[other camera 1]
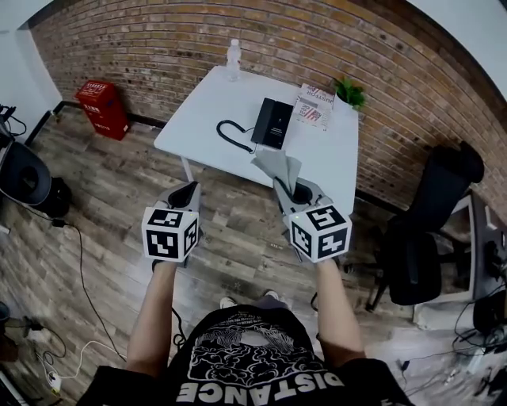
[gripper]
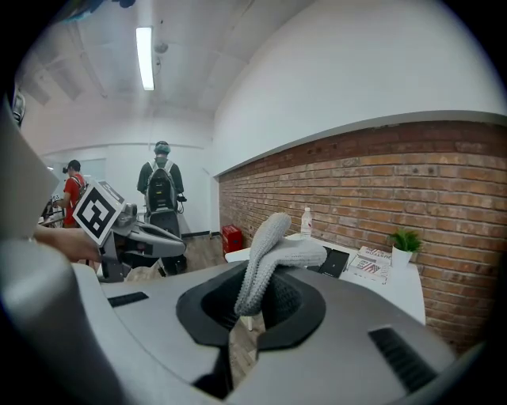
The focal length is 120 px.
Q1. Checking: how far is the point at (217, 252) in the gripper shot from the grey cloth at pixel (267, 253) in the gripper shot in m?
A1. About 2.21 m

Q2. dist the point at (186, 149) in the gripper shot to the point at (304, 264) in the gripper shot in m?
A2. About 3.21 m

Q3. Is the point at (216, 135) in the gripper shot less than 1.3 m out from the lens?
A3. No

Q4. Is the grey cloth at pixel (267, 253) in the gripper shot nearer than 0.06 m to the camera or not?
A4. No

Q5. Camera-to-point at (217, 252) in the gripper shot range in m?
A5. About 2.01 m

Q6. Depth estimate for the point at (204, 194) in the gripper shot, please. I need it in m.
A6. About 2.79 m

